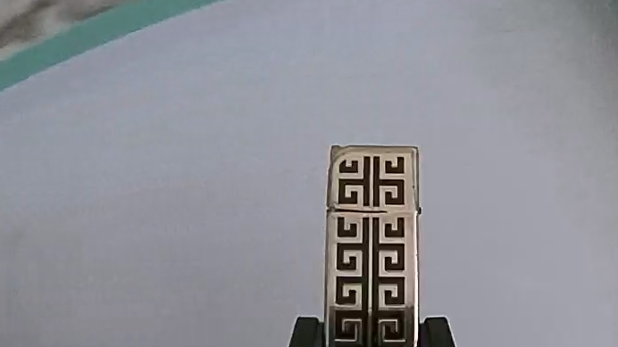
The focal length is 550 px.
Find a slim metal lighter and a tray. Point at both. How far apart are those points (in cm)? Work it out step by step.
Slim metal lighter: at (373, 276), depth ~ 11.3 cm
Tray: at (141, 222), depth ~ 18.0 cm
Offset in the image plane ~ 8.0 cm
Depth offset = 18.0 - 11.3 = 6.7 cm
Total distance = sqrt(offset in the image plane**2 + depth offset**2) = sqrt(8.0**2 + 6.7**2) = 10.4 cm
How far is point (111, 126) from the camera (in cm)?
19.4
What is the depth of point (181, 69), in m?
0.203
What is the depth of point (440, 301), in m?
0.169
